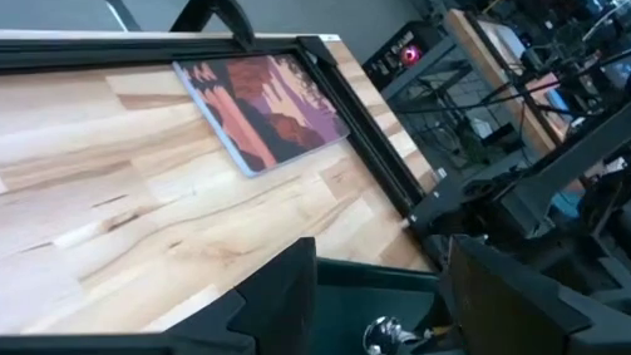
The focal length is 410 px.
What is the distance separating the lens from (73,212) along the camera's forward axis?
320mm

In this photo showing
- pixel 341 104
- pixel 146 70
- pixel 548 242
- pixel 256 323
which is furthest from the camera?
pixel 341 104

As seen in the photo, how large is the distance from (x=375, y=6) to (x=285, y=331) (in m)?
4.228

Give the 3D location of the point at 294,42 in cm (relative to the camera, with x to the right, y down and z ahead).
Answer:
(-3.2, -21.0, 63.8)

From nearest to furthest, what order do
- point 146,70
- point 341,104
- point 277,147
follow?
point 146,70 → point 277,147 → point 341,104

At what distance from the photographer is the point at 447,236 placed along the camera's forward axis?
0.581 meters

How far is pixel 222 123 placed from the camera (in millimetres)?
459

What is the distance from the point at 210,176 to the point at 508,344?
1.236 ft

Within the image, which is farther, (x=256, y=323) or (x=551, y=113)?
(x=551, y=113)

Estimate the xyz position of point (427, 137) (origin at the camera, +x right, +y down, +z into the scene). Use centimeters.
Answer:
(76.5, -27.3, 273.1)

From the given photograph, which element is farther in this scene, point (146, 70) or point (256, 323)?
point (146, 70)

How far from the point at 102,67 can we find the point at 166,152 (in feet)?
0.335

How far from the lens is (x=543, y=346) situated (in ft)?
0.202

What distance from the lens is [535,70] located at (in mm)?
1599

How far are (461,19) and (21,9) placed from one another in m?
1.656

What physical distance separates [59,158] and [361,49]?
3.069m

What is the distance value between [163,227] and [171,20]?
1.815 m

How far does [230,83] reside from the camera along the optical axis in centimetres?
50.6

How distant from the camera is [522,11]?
372.0 cm

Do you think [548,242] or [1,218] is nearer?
[1,218]

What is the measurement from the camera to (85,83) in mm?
384

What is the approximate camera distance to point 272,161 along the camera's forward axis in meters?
0.478

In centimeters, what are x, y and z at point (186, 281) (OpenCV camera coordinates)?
(-10.7, 8.7, 34.6)
